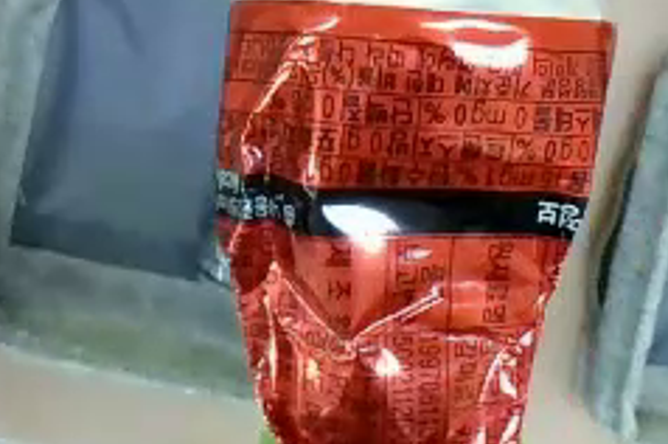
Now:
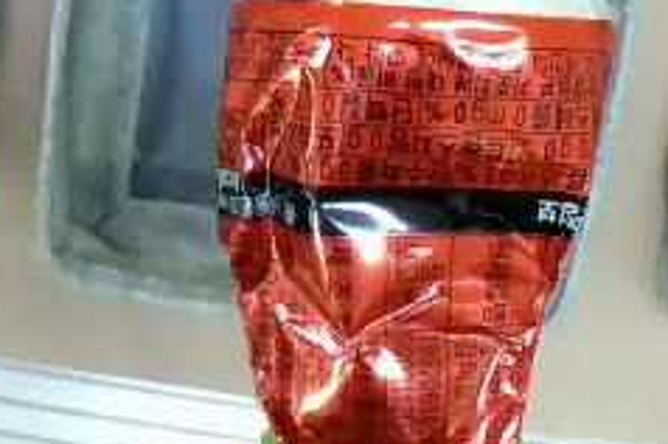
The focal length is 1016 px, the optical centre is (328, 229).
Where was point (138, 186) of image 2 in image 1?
[21, 233]
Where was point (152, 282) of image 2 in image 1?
[23, 336]
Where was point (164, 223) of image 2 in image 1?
[45, 274]
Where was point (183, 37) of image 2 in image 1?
[78, 78]
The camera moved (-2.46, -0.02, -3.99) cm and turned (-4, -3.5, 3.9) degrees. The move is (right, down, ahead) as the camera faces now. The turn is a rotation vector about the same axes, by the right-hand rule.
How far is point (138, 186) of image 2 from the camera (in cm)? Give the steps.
Match in image 1: (21, 233)
Lens distortion: too large to triangulate
Depth by eye ≈ 58.2 cm
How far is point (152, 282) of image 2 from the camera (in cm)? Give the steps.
Match in image 1: (23, 336)
Lens distortion: too large to triangulate
Depth by eye ≈ 53.4 cm
